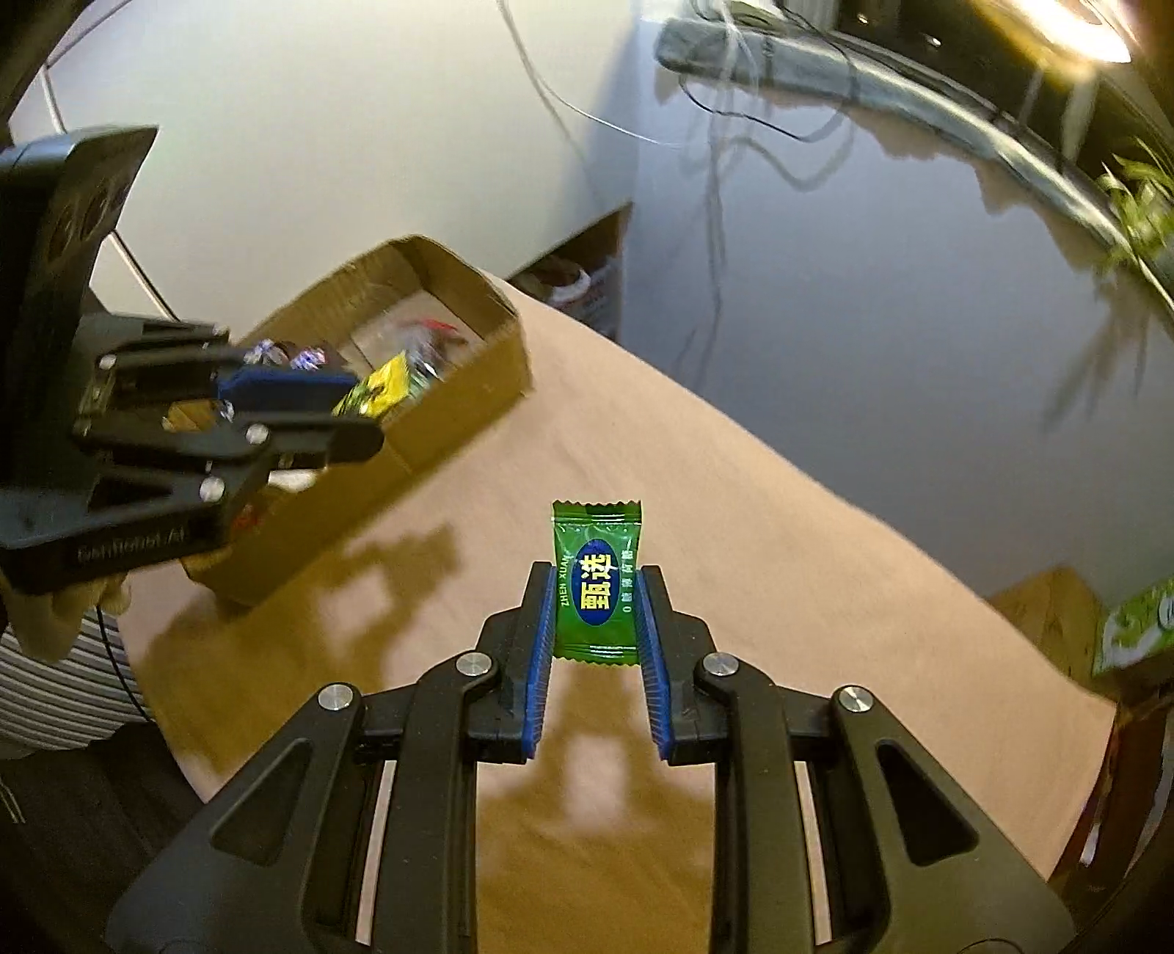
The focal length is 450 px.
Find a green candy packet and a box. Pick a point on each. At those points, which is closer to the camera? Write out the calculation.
Green candy packet: at (596, 538), depth: about 12.6 cm
Box: at (397, 273), depth: about 34.3 cm
Comparison: 12.6 < 34.3
Answer: green candy packet
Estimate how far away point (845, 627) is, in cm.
22.4
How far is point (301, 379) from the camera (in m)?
0.16
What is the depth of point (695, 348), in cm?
81.9
